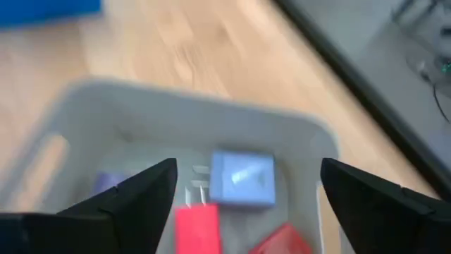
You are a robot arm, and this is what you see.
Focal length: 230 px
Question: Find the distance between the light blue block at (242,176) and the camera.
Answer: 19.6 cm

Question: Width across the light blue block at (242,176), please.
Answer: 5.5 cm

